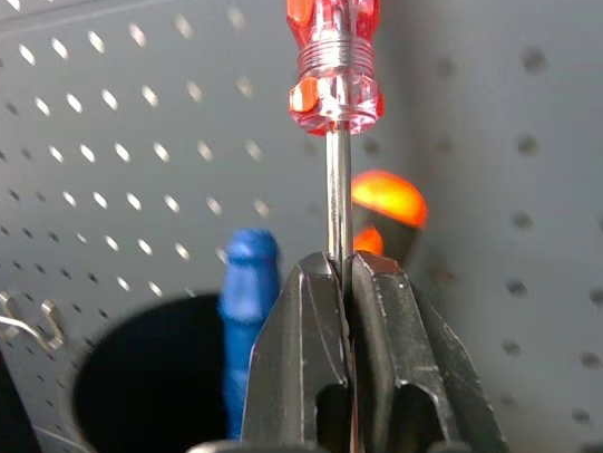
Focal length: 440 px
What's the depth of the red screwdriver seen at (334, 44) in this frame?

About 0.105 m.

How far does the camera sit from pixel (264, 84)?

About 0.169 m.

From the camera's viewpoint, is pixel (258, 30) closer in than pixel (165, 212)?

Yes.

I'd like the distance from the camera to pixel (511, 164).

About 0.146 m.

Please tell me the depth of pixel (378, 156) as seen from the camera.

About 0.163 m.

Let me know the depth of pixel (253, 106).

About 0.175 m.

